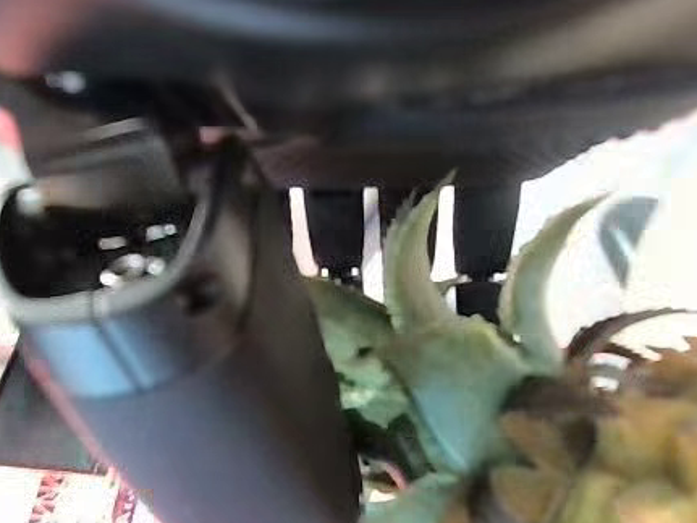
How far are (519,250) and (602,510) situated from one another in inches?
2.14

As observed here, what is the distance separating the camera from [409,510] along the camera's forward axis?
9.6 centimetres

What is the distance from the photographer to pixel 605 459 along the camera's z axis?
0.083 metres

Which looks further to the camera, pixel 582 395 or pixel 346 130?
pixel 582 395

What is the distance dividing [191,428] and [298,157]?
0.129 feet

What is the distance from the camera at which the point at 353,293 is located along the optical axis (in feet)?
0.354

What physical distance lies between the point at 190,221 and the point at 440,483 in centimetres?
7.3

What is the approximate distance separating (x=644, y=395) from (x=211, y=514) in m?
0.081

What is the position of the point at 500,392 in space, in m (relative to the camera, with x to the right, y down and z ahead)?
(0.031, 0.027, 0.096)

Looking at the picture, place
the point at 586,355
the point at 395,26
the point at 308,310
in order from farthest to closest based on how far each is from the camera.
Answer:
the point at 586,355
the point at 308,310
the point at 395,26

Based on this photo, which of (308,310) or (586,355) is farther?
(586,355)

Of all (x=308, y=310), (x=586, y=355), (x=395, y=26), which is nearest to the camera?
(x=395, y=26)

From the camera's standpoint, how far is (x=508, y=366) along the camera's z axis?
0.098m

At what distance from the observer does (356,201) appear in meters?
0.118

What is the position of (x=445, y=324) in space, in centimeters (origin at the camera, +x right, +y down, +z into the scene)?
(2.0, 1.3, 10.2)

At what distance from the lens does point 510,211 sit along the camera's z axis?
111mm

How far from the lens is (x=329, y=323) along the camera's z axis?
0.103m

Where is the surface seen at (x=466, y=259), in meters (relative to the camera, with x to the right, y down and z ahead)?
(0.028, 0.000, 0.118)

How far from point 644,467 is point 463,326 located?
4.1 cm

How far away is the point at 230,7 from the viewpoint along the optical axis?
48 millimetres

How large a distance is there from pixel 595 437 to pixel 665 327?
0.061 metres

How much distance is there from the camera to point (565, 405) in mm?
92

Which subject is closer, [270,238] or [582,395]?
[270,238]
